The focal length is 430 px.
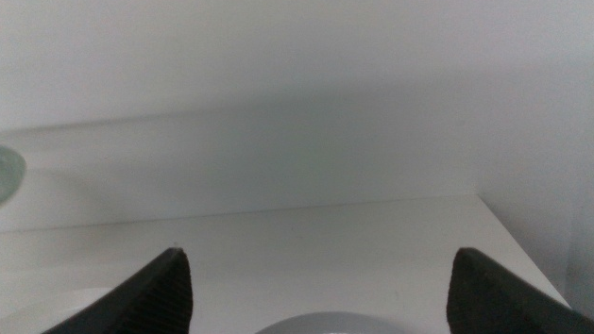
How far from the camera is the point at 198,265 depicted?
21.03 inches

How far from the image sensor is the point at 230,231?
2.024 feet

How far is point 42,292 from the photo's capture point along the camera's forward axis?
0.511m

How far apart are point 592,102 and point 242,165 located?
49.0 cm

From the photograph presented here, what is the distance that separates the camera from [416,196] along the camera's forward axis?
2.124 feet

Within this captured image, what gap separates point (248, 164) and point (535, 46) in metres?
0.421

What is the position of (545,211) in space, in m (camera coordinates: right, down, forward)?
(0.370, 0.067, 0.643)

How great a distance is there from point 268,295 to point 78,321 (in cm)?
39.2

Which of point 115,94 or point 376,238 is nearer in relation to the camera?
point 376,238

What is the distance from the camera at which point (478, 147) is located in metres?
0.616

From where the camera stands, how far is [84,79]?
0.610 meters

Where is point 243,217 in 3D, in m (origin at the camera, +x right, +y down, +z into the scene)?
(-0.083, 0.078, 0.656)

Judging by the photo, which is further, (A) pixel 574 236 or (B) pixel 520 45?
(A) pixel 574 236

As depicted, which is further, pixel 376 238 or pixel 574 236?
pixel 574 236

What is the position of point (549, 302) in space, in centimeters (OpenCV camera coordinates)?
(5.1, 2.8, 8.7)

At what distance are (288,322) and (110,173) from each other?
41.3 centimetres

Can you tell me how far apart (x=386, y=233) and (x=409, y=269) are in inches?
3.54

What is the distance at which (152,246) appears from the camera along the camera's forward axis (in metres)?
0.596

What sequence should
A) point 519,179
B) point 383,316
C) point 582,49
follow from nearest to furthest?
1. point 383,316
2. point 582,49
3. point 519,179

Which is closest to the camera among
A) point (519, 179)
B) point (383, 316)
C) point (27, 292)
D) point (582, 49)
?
point (383, 316)

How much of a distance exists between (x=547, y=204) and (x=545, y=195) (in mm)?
14

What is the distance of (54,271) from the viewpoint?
55.9 cm

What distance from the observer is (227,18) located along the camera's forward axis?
573 mm
